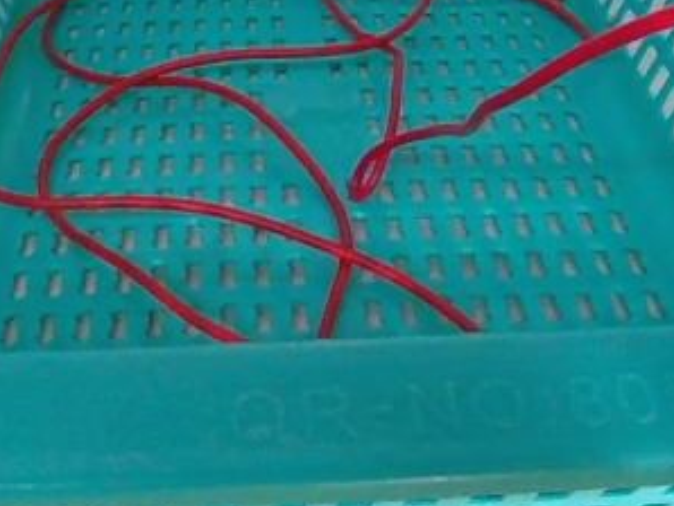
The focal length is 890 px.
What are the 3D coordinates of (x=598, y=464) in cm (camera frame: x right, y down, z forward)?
(2.5, 2.0, 8.6)

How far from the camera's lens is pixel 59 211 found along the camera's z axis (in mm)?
242

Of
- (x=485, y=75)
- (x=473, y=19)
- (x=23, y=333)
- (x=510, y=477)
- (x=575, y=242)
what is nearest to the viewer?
(x=510, y=477)

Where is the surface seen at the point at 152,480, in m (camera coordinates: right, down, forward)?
(-0.018, 0.022, 0.084)

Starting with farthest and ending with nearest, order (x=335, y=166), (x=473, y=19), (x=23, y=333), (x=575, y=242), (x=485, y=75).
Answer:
(x=473, y=19), (x=485, y=75), (x=335, y=166), (x=575, y=242), (x=23, y=333)

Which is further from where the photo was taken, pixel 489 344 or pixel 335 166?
pixel 335 166

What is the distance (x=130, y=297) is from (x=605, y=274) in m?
0.122

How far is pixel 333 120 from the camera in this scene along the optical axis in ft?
0.915

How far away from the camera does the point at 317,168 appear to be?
0.256m

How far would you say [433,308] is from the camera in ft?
0.743

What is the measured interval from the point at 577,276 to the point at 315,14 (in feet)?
0.477

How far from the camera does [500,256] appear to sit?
24.1 cm

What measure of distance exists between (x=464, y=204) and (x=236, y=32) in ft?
0.368

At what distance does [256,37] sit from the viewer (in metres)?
0.310

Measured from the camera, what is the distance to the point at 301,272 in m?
0.234

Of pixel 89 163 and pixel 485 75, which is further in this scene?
pixel 485 75

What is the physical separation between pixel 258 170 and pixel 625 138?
10.7cm

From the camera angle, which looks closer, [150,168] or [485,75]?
[150,168]

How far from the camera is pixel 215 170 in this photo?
0.851 feet

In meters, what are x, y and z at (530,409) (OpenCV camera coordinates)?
(0.019, 0.016, 0.089)

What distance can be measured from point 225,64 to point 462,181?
0.093m

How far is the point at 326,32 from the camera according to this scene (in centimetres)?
31.4

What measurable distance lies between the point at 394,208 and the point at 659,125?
7.9 centimetres
